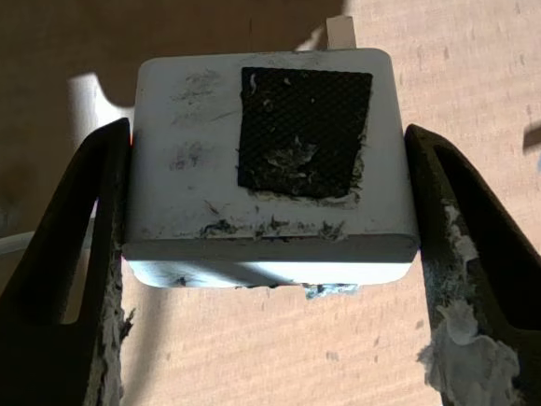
more distant of point (349,374) / point (283,30) = point (349,374)
more distant of point (96,114) / point (507,70) = point (507,70)
more distant of point (422,109) / point (301,248) = point (422,109)
point (278,373) depth (from camera) (cm) = 25.7
